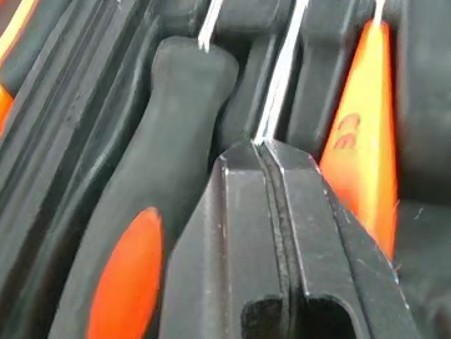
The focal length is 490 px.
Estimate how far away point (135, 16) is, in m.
0.133
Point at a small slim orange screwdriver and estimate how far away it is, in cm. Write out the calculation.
Location: (364, 124)
Endpoints: (329, 132), (394, 130)
Size in the image = sqrt((394 - 329)^2 + (132 - 130)^2) = 65 px
Real size: about 1.3 cm
Distance from the camera = focal length * real size / size in the image = 490 * 1.3 / 65 = 9.8 cm
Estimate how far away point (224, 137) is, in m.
0.115
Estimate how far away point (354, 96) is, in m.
0.110
